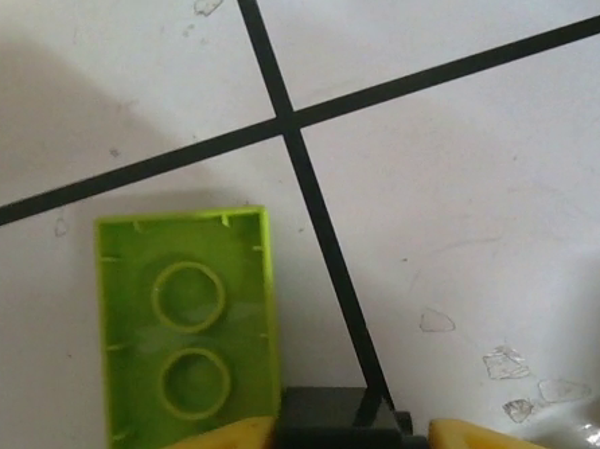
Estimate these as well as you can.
How far is it from pixel 18,362 over to pixel 306,258, in centimetres? Just the number.
Answer: 6.3
For this image, determine the depth of pixel 136,434. (in centimetres) Just the number.
Answer: 10.7
From pixel 509,53, how far is pixel 136,434, in centimetres? Just the number.
Answer: 11.2
